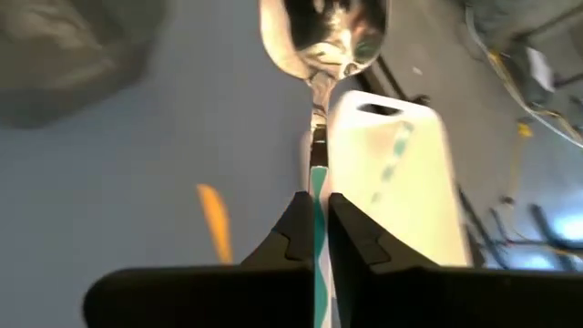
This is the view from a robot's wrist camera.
- Tell me which of the shiny silver spoon near <323, 36> and pixel <175, 216> sits nearer to the lens.
- That would be the shiny silver spoon near <323, 36>.
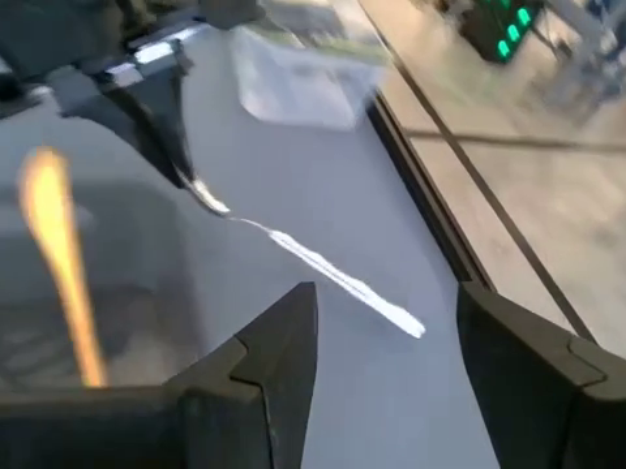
- Tell me which of pixel <534, 269> and pixel <174, 424> sits nearer to the lens.
- That would be pixel <174, 424>.
